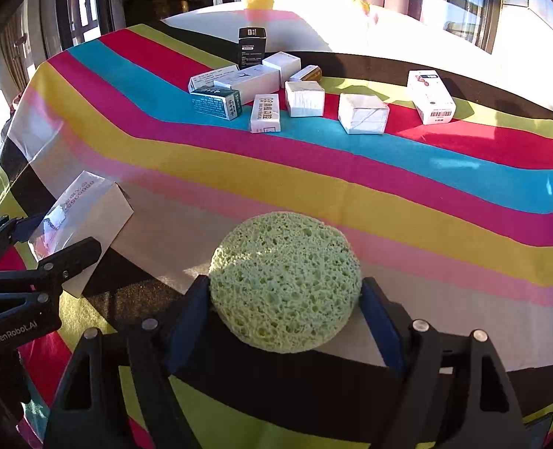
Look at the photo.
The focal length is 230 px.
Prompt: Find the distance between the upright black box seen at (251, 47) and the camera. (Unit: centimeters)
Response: Estimated at 24.6 cm.

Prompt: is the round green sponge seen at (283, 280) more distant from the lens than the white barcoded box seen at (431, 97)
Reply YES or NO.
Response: NO

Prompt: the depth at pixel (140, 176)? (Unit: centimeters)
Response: Roughly 17.7 cm from the viewpoint.

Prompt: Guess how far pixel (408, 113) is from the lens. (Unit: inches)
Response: Around 9.3 in.

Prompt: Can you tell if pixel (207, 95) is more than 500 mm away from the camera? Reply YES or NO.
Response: NO

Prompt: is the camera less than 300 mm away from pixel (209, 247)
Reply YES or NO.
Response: YES

